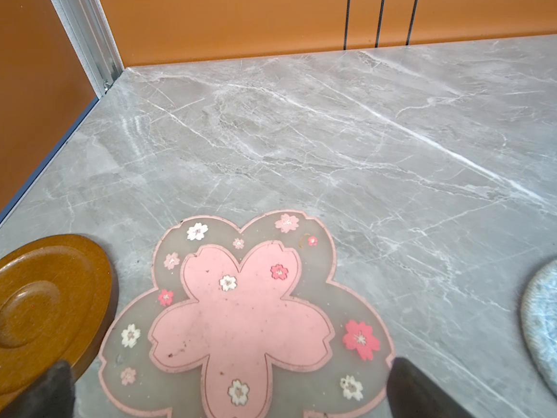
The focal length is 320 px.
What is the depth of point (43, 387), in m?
0.08
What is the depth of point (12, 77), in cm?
35.4
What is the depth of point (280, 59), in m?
0.39
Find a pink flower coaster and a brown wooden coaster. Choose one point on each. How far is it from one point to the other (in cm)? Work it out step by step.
Pink flower coaster: at (247, 350), depth ≈ 17.2 cm
Brown wooden coaster: at (32, 315), depth ≈ 20.1 cm
Offset in the image plane ≈ 13.2 cm
Depth offset = 20.1 - 17.2 = 2.9 cm
Straight-line distance = sqrt(offset in the image plane^2 + depth offset^2) = sqrt(13.2^2 + 2.9^2) = 13.5 cm
